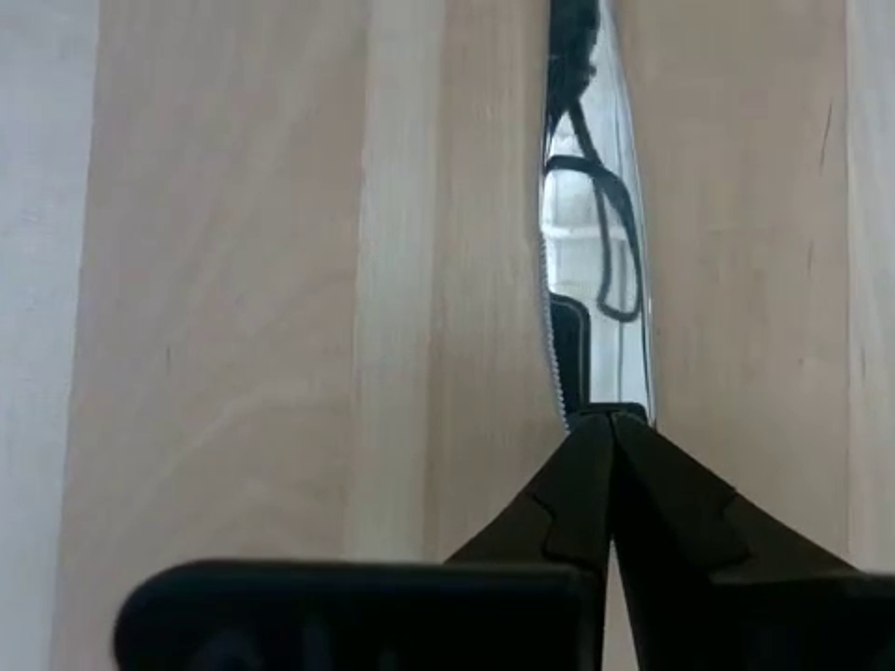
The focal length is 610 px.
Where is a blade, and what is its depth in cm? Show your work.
Pixel: (590, 222)
Edge pixels: (541, 215), (640, 209)
Size in pixels = sqrt((640 - 541)**2 + (215 - 209)**2) = 99 px
True size ~ 1.5 cm
Distance from the camera = focal length * true size / size in pixels = 610 * 1.5 / 99 = 9.2 cm
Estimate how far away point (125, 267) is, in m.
0.091
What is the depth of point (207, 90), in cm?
9.3
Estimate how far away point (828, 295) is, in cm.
10.2
